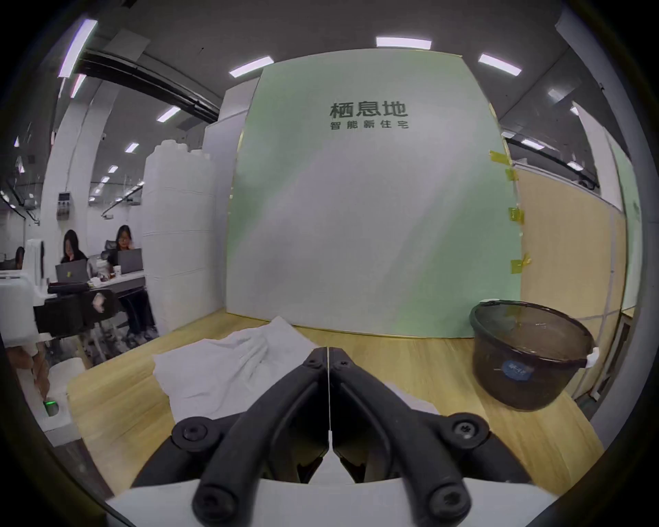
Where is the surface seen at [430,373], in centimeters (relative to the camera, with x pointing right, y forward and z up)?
(25.0, 39.2, -27.2)

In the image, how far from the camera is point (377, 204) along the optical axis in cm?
60.2

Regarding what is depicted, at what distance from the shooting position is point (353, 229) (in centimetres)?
62.0

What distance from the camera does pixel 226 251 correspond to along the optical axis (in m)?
0.732

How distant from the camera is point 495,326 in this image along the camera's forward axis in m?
0.431

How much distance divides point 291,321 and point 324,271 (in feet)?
0.717

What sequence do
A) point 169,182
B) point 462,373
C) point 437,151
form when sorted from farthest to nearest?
point 437,151 > point 169,182 > point 462,373

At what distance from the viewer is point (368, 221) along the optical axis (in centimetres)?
60.9

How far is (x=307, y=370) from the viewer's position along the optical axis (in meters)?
0.077

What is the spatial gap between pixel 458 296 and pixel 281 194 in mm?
709

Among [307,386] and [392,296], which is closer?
[307,386]

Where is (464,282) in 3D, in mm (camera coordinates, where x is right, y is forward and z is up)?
(437, 536, -60)

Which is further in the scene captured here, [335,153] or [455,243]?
[335,153]

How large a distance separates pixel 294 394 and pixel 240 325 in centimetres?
68.6

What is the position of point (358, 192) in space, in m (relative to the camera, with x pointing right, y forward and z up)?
(0.094, 0.615, 0.236)

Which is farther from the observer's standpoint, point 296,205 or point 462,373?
point 296,205

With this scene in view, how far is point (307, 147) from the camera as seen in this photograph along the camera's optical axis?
0.655m

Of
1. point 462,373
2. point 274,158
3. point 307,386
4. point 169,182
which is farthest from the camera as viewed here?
point 274,158

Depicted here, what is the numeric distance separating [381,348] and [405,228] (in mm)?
375

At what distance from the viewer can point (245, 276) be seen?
0.713m

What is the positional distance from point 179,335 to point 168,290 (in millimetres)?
160

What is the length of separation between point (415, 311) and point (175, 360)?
0.687 metres

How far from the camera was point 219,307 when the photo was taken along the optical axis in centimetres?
76.8
